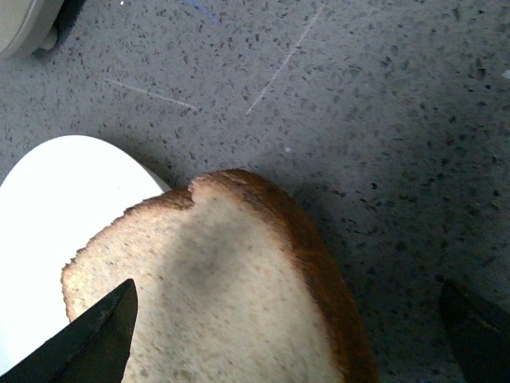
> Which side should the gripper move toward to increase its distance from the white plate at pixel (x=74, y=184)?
Right
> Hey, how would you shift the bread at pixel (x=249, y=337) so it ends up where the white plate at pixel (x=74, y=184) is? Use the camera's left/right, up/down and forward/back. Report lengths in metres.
Left: 0.086 m; up: 0.045 m; forward: 0.087 m
